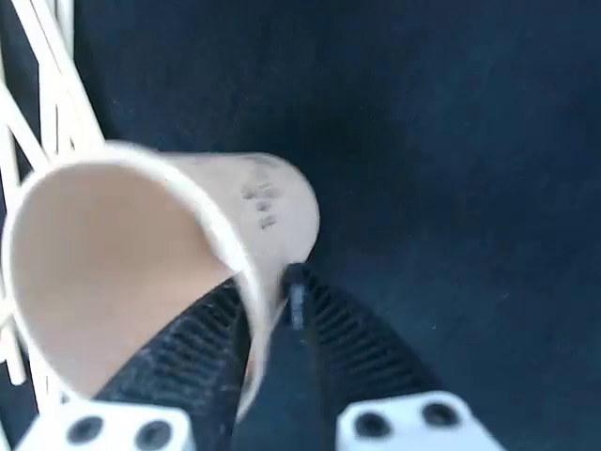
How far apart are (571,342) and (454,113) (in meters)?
0.131

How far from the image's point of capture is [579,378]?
0.713ft

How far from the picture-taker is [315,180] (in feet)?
0.611

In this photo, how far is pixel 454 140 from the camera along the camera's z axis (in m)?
0.186

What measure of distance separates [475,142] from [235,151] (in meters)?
0.104

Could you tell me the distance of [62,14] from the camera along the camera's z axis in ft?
0.546

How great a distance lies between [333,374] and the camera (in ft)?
0.299

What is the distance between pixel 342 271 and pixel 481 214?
0.068 m

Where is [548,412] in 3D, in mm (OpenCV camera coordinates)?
(132, 100, 221)

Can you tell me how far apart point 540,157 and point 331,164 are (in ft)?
0.302

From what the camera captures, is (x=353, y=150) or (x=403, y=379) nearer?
(x=403, y=379)

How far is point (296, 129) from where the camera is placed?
0.181 metres

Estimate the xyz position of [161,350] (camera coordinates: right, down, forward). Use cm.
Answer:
(-3.0, 2.9, 9.5)

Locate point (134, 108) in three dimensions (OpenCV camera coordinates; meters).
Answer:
(-0.066, -0.046, 0.176)

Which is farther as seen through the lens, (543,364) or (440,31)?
(543,364)

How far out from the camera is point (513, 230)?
197mm

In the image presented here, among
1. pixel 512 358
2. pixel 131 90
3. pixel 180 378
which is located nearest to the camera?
pixel 180 378

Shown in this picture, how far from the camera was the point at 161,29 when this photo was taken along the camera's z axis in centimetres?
17.0

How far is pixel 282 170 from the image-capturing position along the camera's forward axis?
16.9cm

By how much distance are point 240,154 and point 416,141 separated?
0.249ft

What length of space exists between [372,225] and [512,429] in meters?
0.135

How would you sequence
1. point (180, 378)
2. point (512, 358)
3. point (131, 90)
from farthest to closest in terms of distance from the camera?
1. point (512, 358)
2. point (131, 90)
3. point (180, 378)
